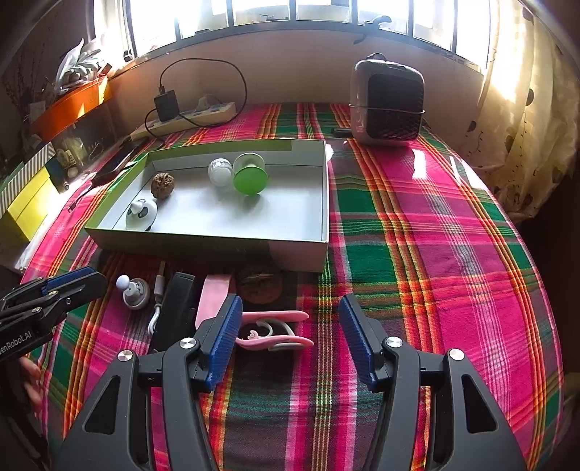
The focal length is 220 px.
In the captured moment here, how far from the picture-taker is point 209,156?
25.1 cm

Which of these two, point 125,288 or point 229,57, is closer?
point 125,288

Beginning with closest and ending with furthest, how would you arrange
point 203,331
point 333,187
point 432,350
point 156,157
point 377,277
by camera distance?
point 203,331 < point 432,350 < point 377,277 < point 333,187 < point 156,157

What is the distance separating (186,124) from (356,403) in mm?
508

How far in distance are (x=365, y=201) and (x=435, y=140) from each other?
0.982 feet

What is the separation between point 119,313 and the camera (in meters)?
0.140

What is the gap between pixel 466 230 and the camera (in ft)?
0.596

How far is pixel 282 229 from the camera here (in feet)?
0.622

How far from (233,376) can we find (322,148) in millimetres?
230

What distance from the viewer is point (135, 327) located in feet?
0.440

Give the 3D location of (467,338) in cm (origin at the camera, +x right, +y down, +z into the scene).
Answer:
(13.3, 7.1, 11.5)

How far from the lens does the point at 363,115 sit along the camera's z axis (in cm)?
25.3

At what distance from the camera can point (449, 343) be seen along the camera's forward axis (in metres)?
0.116

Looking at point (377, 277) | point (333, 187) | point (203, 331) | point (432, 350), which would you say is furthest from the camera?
point (333, 187)

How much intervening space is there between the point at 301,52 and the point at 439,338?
1.812ft

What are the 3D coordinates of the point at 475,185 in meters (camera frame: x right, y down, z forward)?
(0.278, -0.086, 0.237)

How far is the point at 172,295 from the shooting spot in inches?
4.89

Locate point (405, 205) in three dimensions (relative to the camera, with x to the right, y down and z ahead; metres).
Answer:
(0.121, -0.039, 0.207)

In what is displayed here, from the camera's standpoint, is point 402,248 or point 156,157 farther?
point 156,157

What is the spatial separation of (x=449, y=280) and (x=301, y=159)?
0.199 metres

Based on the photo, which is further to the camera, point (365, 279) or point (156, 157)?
point (156, 157)

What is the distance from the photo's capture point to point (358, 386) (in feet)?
0.357

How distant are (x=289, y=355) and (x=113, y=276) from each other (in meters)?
0.177
